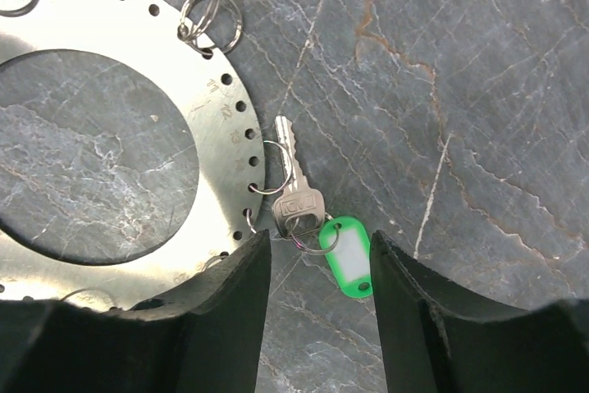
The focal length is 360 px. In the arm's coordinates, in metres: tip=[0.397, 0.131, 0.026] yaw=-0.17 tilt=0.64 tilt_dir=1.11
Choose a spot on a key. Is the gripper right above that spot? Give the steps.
Key: at (300, 204)
Going straight down, the gripper lands at: (313, 224)
Gap right in the picture ≈ -0.006 m
Gap up in the picture ≈ 0.009 m
Picture right, in the arm's axes = (cos(yaw), sin(yaw)) = (cos(-0.17), sin(-0.17)) = (0.986, -0.169)
Picture up, in the arm's axes = (-sin(yaw), cos(yaw)) = (0.169, 0.986)
Move = gap right × picture right + gap up × picture up = -0.006 × (0.986, -0.169) + 0.009 × (0.169, 0.986) = (-0.004, 0.010) m
Goal = tip + move = (0.397, 0.131) + (-0.004, 0.010) = (0.393, 0.141) m
Length of the move = √((-0.004)² + 0.010²) = 0.011 m
Lined up (within 0.02 m)? 0.011 < 0.02, so yes
